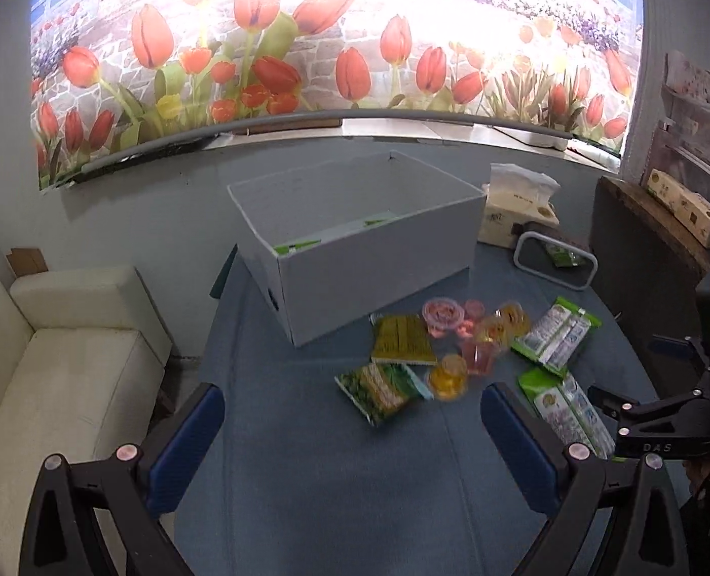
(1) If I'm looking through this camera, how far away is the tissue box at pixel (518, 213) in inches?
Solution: 17.4 in
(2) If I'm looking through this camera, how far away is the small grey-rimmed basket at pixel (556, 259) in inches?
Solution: 15.9 in
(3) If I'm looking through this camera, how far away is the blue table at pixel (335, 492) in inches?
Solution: 8.6 in
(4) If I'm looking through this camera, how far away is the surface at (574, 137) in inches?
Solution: 22.3 in
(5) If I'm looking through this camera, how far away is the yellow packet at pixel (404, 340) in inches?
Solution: 12.5 in
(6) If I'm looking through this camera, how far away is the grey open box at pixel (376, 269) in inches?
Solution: 13.1 in
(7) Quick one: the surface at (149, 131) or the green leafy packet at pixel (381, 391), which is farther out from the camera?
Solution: the surface at (149, 131)
